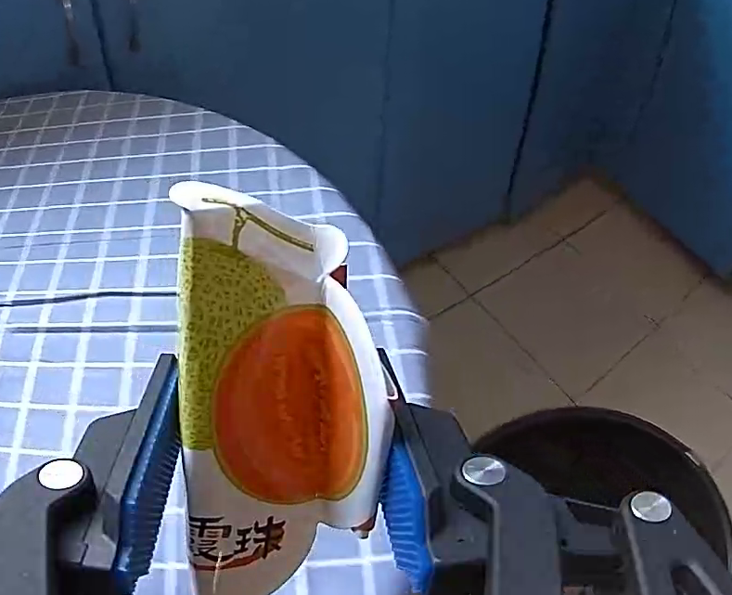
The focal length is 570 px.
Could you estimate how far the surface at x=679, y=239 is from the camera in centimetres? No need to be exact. 120
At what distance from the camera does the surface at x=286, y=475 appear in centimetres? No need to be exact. 10
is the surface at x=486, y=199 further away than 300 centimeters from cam No.
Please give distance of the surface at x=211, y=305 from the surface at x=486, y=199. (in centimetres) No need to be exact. 108
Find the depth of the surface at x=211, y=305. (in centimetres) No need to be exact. 9
